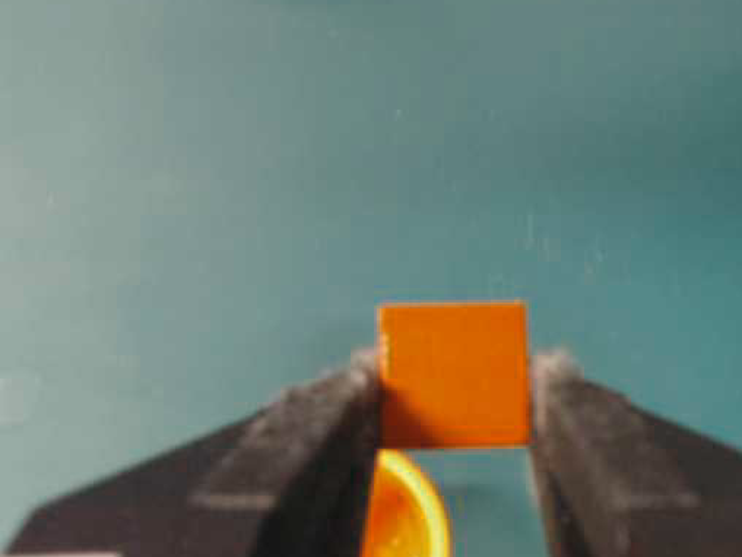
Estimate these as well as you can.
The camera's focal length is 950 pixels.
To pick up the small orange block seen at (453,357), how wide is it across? roughly 0.9 in
